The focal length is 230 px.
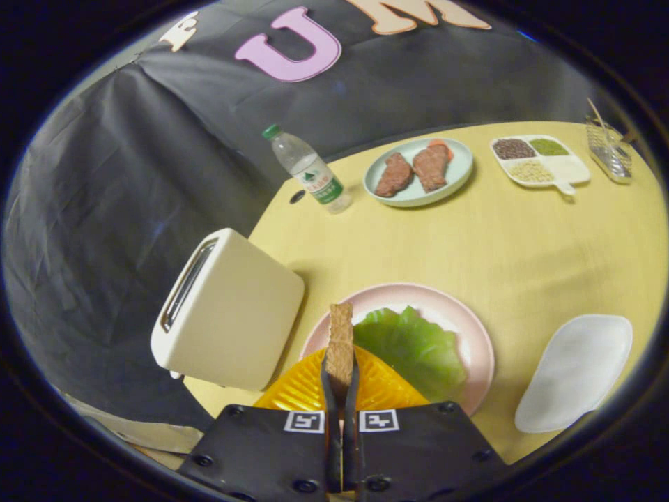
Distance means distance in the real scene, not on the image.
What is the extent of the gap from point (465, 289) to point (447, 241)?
83 mm

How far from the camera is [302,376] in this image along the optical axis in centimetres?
10.0

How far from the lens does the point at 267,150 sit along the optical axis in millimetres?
735

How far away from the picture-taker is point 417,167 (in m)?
0.36

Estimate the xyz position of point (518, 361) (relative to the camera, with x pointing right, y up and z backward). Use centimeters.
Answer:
(17.1, -11.6, -13.5)

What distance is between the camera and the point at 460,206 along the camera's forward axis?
0.29m

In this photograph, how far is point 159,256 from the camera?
0.59 meters

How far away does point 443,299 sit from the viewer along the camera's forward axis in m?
0.21

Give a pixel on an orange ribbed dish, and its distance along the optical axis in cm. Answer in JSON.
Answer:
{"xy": [302, 387], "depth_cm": 9.0}

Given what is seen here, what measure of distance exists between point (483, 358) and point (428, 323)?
71 millimetres

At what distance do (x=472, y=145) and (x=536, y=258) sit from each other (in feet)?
1.03

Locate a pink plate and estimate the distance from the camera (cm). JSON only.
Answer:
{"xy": [479, 341], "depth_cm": 16.4}

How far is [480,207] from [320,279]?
27.5cm

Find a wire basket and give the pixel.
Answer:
(608, 150)

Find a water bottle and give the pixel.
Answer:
[309,171]

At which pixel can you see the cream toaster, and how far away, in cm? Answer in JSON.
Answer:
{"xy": [232, 314], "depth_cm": 24.8}

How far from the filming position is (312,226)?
479 millimetres

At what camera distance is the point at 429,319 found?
212mm

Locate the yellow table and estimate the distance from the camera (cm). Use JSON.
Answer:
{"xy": [518, 244], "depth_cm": 20.8}

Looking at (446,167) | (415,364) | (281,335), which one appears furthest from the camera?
(446,167)

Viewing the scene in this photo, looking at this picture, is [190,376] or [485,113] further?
[485,113]

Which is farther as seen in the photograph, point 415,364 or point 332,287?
point 332,287

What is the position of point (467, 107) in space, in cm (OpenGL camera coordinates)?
(32.1, 41.4, -38.2)
